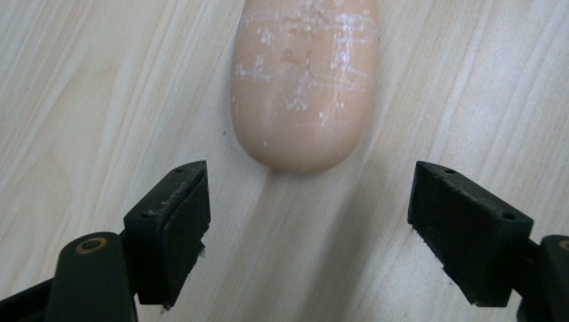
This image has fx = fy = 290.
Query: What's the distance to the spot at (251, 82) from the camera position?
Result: Close to 11.1 centimeters.
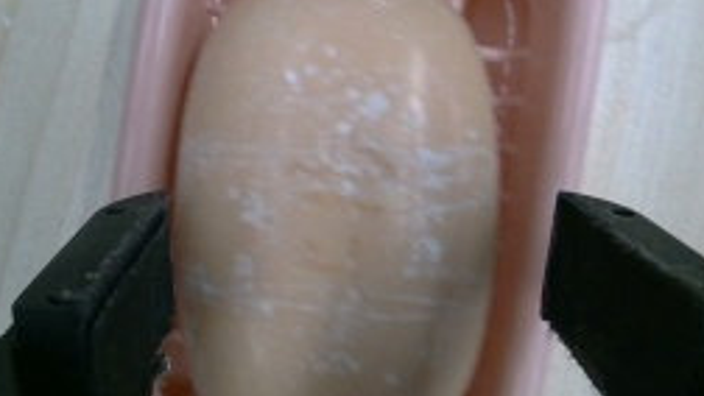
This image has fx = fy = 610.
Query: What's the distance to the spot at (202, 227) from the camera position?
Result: Close to 9.0 centimeters.
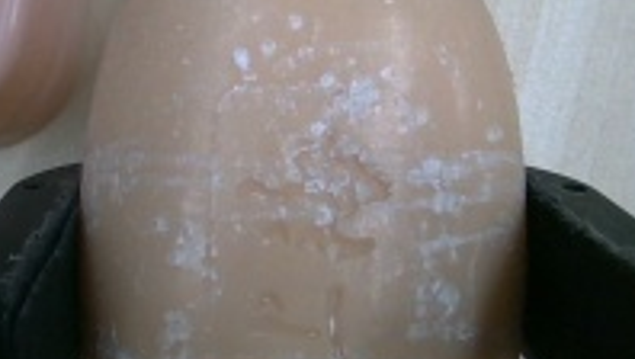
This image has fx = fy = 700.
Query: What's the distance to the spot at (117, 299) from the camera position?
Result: Close to 7.7 centimeters.
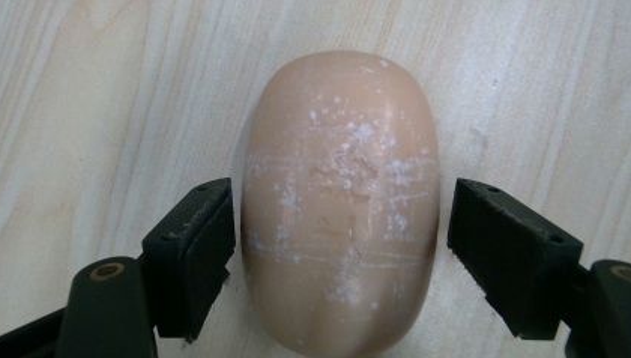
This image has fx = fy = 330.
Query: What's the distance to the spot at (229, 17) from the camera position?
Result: Close to 11.5 centimeters.
